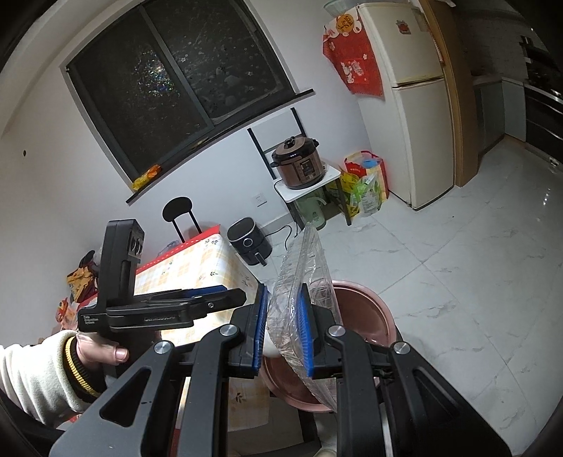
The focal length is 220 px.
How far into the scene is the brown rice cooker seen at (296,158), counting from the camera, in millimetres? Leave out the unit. 1140
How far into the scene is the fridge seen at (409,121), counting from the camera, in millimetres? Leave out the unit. 916
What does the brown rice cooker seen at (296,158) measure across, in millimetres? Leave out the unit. 264
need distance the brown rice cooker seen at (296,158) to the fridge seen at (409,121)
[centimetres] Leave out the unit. 69.2
